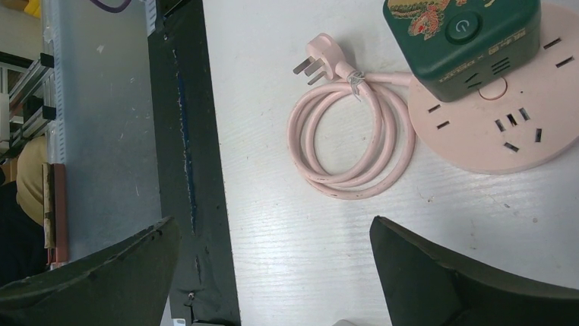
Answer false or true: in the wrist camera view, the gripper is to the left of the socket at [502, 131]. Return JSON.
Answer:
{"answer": "true"}
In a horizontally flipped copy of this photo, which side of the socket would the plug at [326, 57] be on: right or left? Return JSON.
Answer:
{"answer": "right"}
